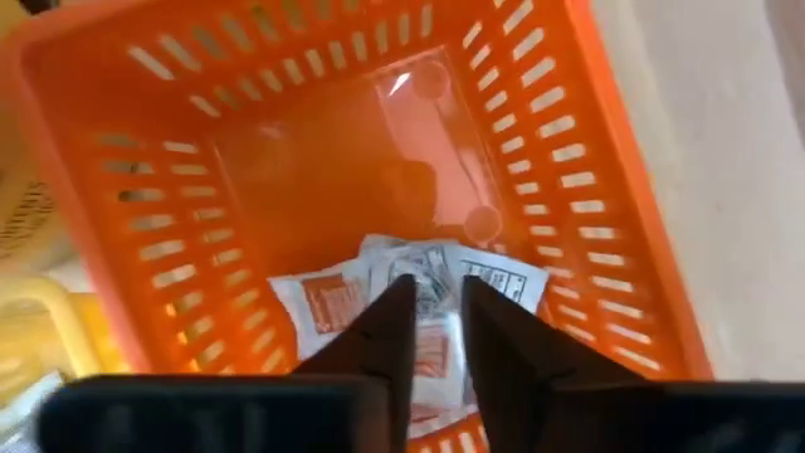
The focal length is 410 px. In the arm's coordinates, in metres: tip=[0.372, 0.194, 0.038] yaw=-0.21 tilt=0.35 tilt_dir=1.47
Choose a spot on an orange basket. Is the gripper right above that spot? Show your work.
Orange basket: pixel (604, 189)
Spot straight below the gripper: (439, 288)
Error right in the image ≈ 0.035 m
Error up in the image ≈ 0.028 m
Image right, in the arm's axes = (cos(yaw), sin(yaw)) = (cos(-0.21), sin(-0.21)) = (0.978, -0.208)
Image up, in the arm's axes = (-sin(yaw), cos(yaw)) = (0.208, 0.978)
Move = error right × image right + error up × image up = 0.035 × (0.978, -0.208) + 0.028 × (0.208, 0.978) = (0.040, 0.020) m
Goal = tip + move = (0.372, 0.194) + (0.040, 0.020) = (0.412, 0.214) m
Distance to move = √(0.040² + 0.020²) = 0.045 m
Lined up (within 0.02 m)? 0.045 ≥ 0.02, so no
